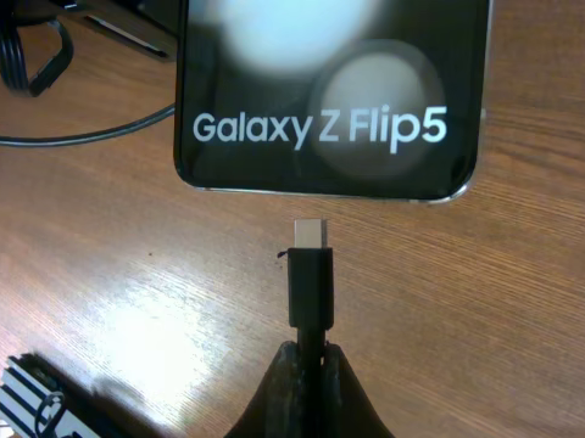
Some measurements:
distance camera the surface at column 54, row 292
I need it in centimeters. 45.6 centimeters
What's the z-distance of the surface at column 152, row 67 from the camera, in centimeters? 43.0 centimeters
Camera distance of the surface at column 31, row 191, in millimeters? 499 millimeters
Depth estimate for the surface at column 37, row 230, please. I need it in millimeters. 484 millimeters
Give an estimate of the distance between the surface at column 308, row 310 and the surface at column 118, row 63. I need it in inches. 18.1 inches
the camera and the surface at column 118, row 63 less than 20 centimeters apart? nope
